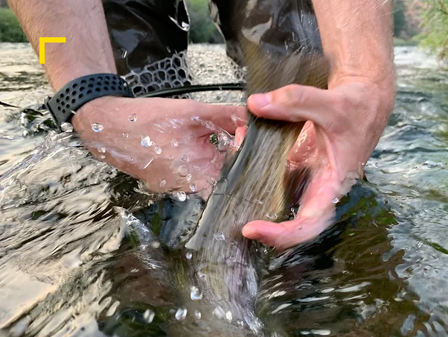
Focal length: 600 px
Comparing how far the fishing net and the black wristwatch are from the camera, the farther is the fishing net.
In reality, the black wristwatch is 2.3 cm wide.
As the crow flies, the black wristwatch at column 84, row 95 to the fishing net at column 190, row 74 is 42.4 cm.
